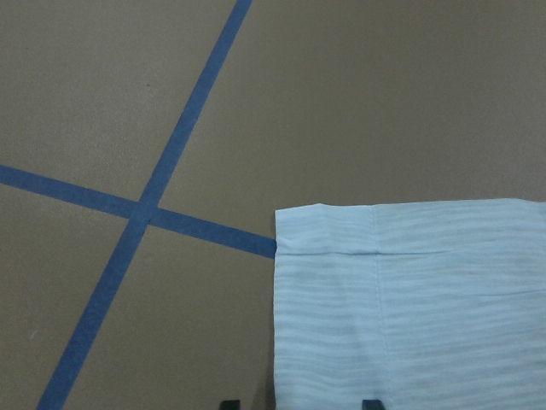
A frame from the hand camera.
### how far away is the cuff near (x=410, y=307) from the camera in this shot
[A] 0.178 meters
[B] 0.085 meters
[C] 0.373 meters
A

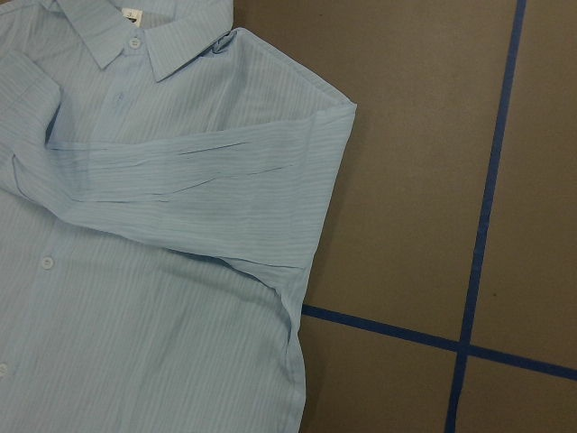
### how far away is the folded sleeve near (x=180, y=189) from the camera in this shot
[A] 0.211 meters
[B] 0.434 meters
B

